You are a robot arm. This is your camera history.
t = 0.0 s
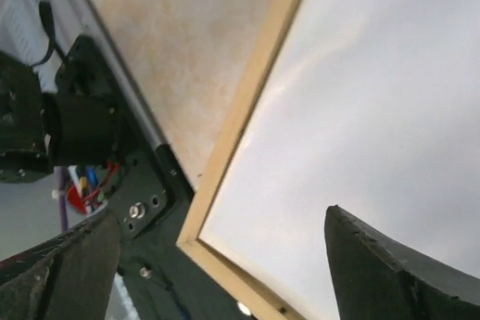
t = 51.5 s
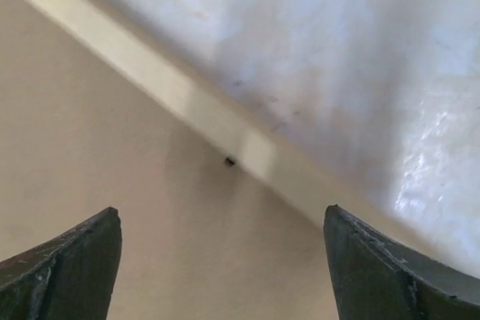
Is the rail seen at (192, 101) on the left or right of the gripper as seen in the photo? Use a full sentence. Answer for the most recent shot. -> In the photo, the rail seen at (192, 101) is found to the left of the gripper.
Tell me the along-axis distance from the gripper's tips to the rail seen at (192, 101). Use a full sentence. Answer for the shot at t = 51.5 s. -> Looking down the gripper's axis, the fingertips are behind the rail seen at (192, 101) by 4.9 centimeters.
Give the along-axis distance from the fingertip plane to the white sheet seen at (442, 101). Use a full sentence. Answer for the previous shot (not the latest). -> The approach depth from the fingertips to the white sheet seen at (442, 101) is about 7.5 centimeters.
